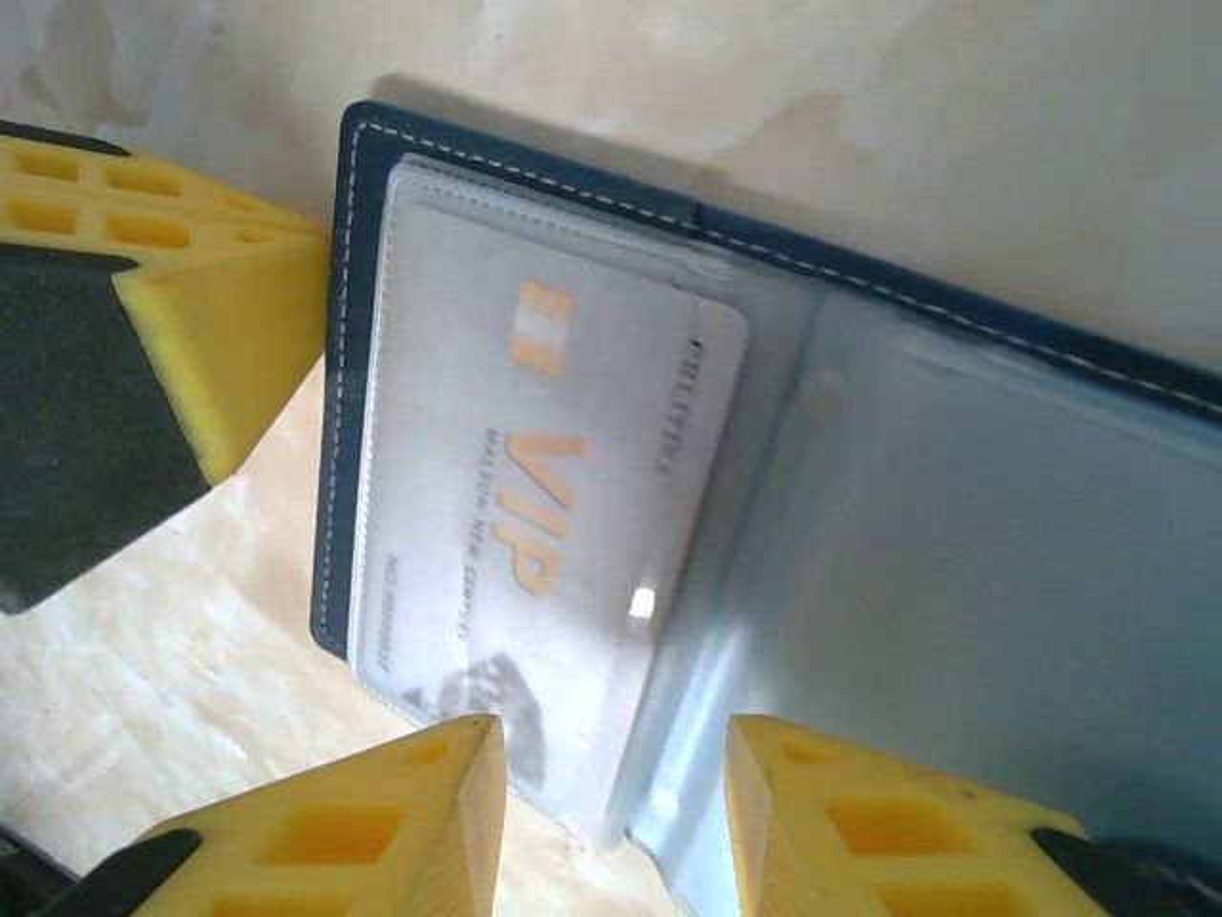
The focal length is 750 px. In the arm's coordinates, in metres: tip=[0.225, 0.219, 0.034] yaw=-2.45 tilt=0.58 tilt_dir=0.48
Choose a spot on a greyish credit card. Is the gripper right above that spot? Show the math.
Greyish credit card: at (545, 488)
Going straight down, the gripper lands at: (678, 682)
Offset right in the image ~ -0.021 m
Offset up in the image ~ 0.026 m
Image right, in the arm's axes = (cos(yaw), sin(yaw)) = (cos(-2.45), sin(-2.45)) = (-0.770, -0.638)
Image up, in the arm's axes = (-sin(yaw), cos(yaw)) = (0.638, -0.770)
Move = offset right * image right + offset up * image up = -0.021 * (-0.770, -0.638) + 0.026 * (0.638, -0.770) = (0.033, -0.007) m
New position = tip + move = (0.225, 0.219) + (0.033, -0.007) = (0.258, 0.212) m
Length of the move = sqrt(0.033**2 + (-0.007)**2) = 0.034 m
Lined up (within 0.02 m)? 0.034 >= 0.02, so no
